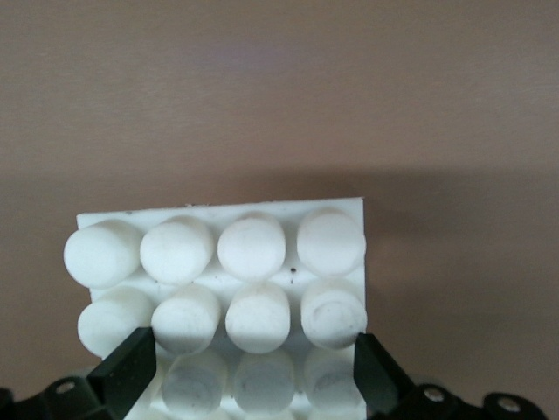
Judge whether the point at <513, 42> lies more than 13 inches away from the camera.

No.

How far away from the viewer does the point at <189, 245> sit? A rough figure will do.

5 inches.

Taking the point at <309, 384> as the reference, how far behind it is the point at <380, 277> in depth? A rough figure will do.

1 inch.

